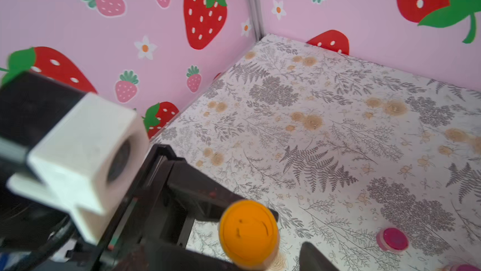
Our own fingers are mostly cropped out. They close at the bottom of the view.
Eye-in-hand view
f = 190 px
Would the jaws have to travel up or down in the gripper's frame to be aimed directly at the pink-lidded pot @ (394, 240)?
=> In the gripper's frame, the vertical direction toward the pink-lidded pot @ (394, 240) is down.
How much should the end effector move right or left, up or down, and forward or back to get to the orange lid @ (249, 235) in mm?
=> 14 mm to the right, 6 mm up and 7 mm forward in the hand's frame.
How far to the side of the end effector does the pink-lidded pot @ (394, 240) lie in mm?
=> Close to 268 mm to the right.
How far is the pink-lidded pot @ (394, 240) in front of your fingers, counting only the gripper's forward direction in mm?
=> The pink-lidded pot @ (394, 240): 143 mm.
